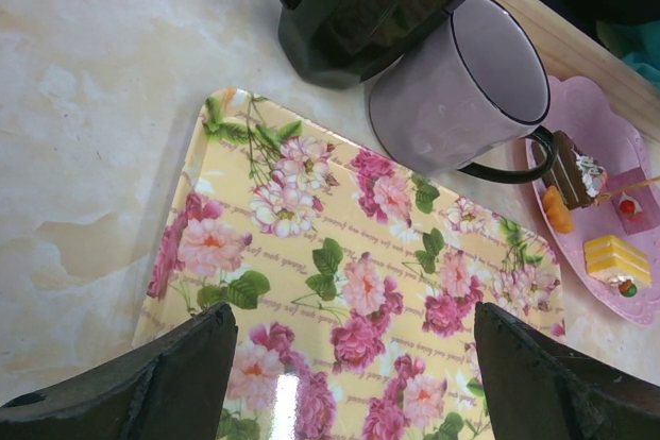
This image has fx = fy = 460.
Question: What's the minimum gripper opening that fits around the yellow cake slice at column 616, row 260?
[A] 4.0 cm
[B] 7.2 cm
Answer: A

